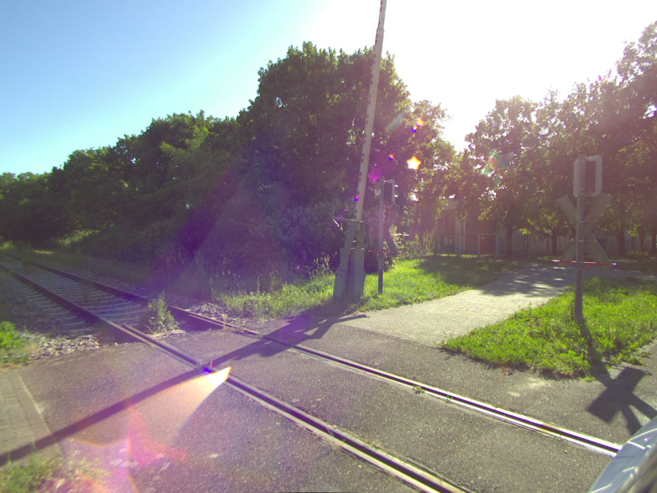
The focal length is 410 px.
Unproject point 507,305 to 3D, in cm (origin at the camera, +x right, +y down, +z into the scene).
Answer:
(400, 127, 928)

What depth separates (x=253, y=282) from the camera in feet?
44.0

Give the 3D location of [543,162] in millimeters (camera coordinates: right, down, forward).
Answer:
(15055, -5681, 29203)

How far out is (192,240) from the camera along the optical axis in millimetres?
18768

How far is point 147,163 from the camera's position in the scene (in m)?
35.3

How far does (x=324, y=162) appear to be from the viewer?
83.1 ft

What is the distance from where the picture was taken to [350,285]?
30.2ft

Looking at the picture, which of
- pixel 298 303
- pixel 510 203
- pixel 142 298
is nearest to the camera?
pixel 298 303

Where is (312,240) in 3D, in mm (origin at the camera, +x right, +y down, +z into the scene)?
(-626, -232, 15847)

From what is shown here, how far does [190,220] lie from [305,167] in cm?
1157

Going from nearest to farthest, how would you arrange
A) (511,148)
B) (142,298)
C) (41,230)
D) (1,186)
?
(142,298) < (511,148) < (41,230) < (1,186)

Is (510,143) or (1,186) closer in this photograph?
(510,143)

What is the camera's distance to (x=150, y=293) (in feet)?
38.0

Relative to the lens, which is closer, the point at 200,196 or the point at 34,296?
the point at 34,296

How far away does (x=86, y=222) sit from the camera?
4073 centimetres

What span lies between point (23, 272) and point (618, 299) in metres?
22.1

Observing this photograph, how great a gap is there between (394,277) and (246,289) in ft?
17.9

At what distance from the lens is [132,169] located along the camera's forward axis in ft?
153

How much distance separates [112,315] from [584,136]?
3388 centimetres

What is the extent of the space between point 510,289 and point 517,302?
8.21 ft

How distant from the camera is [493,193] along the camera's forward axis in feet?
117

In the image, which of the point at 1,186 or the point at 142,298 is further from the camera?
the point at 1,186

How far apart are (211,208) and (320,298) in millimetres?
11109
